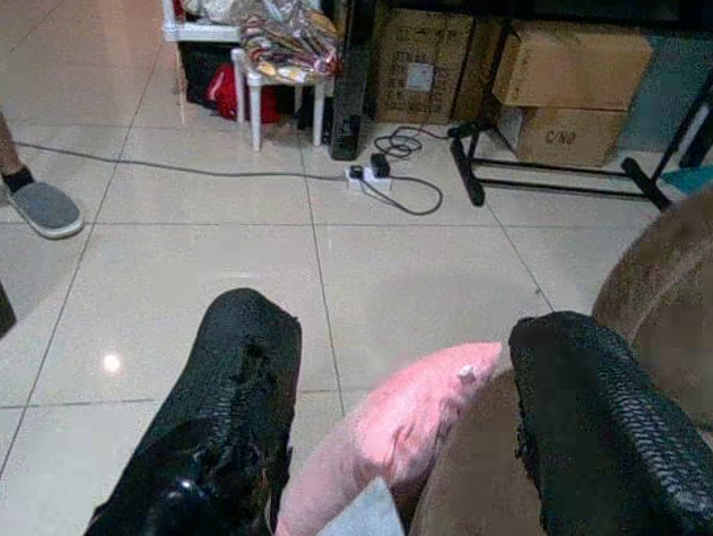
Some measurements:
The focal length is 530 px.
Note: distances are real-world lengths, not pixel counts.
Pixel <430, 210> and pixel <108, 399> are 0.98 m apart.
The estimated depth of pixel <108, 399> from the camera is 0.99 m.
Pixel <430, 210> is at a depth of 1.57 m.
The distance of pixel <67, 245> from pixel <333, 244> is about 0.64 m.
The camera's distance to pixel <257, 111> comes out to 1.64 m.
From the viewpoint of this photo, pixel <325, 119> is 1.77 m away.
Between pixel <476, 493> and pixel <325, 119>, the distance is 1.46 m.
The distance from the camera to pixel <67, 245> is 1.30 m.
